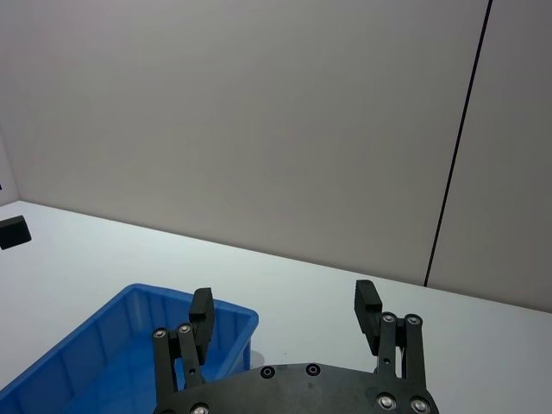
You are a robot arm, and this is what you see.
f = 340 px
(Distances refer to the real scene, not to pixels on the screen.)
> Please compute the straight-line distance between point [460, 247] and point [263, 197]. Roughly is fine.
around 33 cm
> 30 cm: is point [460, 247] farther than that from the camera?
yes
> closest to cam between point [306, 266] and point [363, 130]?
point [363, 130]
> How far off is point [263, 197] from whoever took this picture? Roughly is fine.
around 62 cm
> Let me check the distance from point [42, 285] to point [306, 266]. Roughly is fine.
around 44 cm
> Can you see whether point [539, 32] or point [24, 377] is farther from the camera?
point [539, 32]
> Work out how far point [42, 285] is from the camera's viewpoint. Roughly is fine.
around 54 cm
